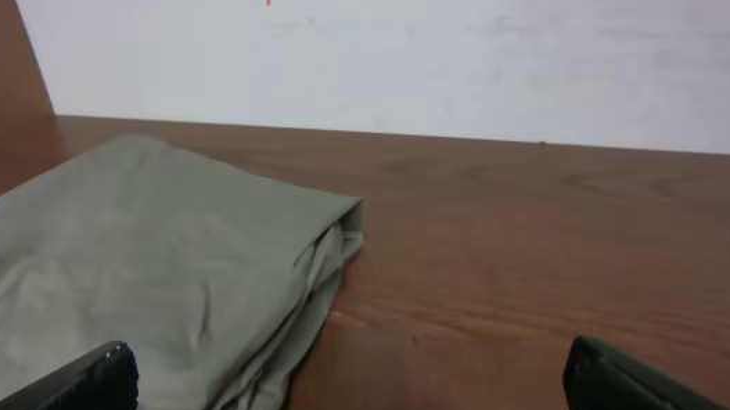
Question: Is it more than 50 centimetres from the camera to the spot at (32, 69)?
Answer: Yep.

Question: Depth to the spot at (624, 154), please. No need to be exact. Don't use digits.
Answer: Fifty-eight centimetres.

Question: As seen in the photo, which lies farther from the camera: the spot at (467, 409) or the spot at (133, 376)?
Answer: The spot at (467, 409).

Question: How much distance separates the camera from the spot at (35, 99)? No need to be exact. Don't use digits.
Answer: Sixty-three centimetres.

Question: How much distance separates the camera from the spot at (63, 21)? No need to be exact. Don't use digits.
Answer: Fifty-nine centimetres.

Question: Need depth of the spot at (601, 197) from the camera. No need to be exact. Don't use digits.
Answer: Forty-nine centimetres.

